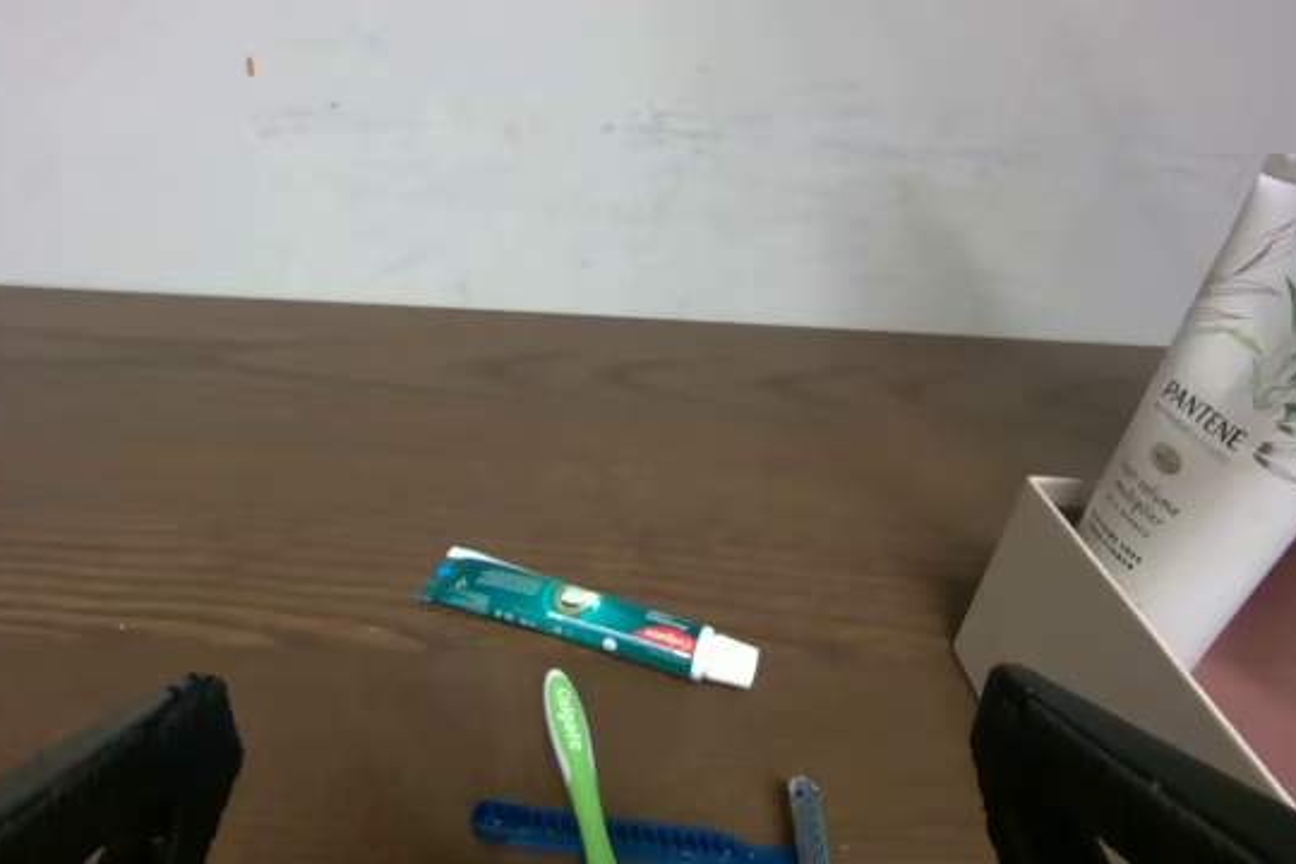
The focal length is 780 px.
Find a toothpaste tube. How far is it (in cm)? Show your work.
Position in the image: (481, 586)
Edges: (437, 572), (754, 667)
Size in pixels = √((754 − 437)² + (667 − 572)²) = 331 px
Physical size ≈ 14.0 cm
Depth = focal length × physical size / size in pixels = 780 × 14.0 / 331 = 33.0 cm
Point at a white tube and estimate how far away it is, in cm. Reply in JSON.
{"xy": [1222, 476], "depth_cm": 22.5}
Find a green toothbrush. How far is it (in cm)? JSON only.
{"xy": [562, 704], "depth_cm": 27.9}
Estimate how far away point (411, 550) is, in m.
0.368
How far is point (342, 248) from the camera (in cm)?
58.4
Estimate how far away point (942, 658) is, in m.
0.335
